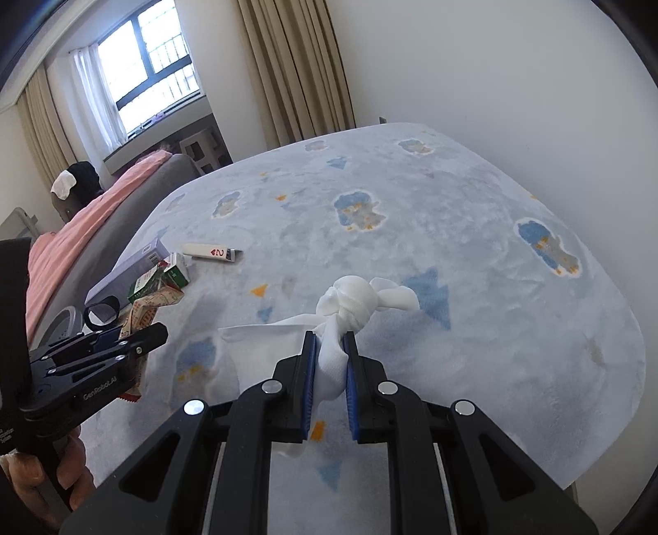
**Question:** At what distance from the camera does the spot at pixel x=500, y=364 appear?
**Answer:** 129mm.

**Question:** At what distance from the camera does the spot at pixel x=197, y=318 appear?
**Answer:** 219mm.

**Question:** At what distance from the camera does the spot at pixel x=411, y=440 appear?
**Answer:** 52mm.

**Question:** At what distance from the camera does the spot at pixel x=361, y=159 appear?
**Answer:** 389mm.

**Question:** At what distance from the camera does the spot at pixel x=331, y=492 appear?
**Answer:** 102mm.

**Question:** At what distance from the camera does the spot at pixel x=270, y=138 appear?
**Answer:** 1703mm.

**Question:** Could you estimate how far the spot at pixel x=341, y=253 is from the camera?
**Answer:** 236mm.

**Question:** I'd like to know the distance between the spot at pixel x=197, y=318 and the spot at pixel x=500, y=364.
**Answer:** 256mm.

